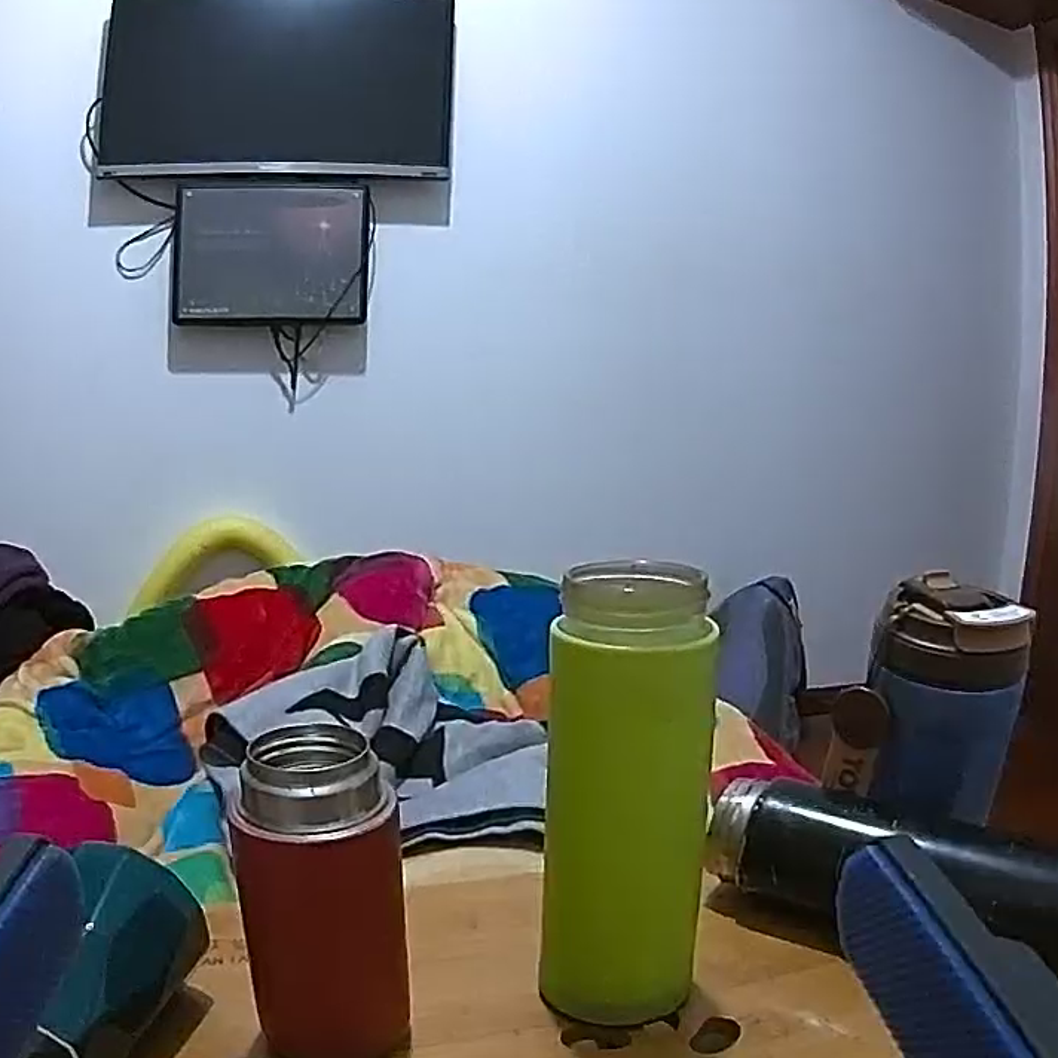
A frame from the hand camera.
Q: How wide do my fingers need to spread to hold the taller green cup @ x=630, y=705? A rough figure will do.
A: 0.06 m
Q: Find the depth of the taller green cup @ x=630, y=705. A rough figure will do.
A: 0.31 m
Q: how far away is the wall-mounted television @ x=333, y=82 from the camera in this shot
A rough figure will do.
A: 1.70 m
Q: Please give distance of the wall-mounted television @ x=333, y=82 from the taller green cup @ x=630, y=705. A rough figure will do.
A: 1.79 m
